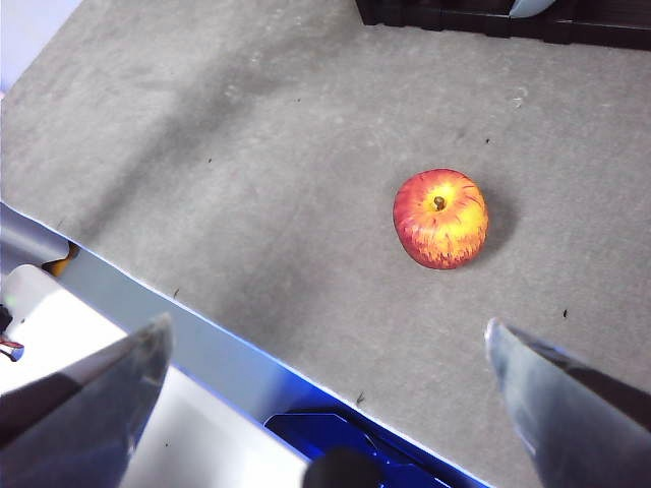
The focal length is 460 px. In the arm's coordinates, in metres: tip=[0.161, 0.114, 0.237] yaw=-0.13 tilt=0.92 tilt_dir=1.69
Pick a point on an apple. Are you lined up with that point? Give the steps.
Apple: at (439, 205)
Going straight down, the gripper lands at: (432, 432)
Error right in the image: about 0.028 m
Error up in the image: about 0.145 m
Image right, in the arm's axes = (cos(yaw), sin(yaw)) = (cos(-0.13), sin(-0.13)) = (0.992, -0.130)
Image up, in the arm's axes = (-sin(yaw), cos(yaw)) = (0.130, 0.992)
Move = error right * image right + error up * image up = 0.028 * (0.992, -0.130) + 0.145 * (0.130, 0.992) = (0.047, 0.140) m
Target = tip + move = (0.161, 0.114) + (0.047, 0.140) = (0.208, 0.254) m
Distance to move = sqrt(0.047^2 + 0.140^2) = 0.148 m
Lined up (within 0.02 m)? 0.148 >= 0.02, so no
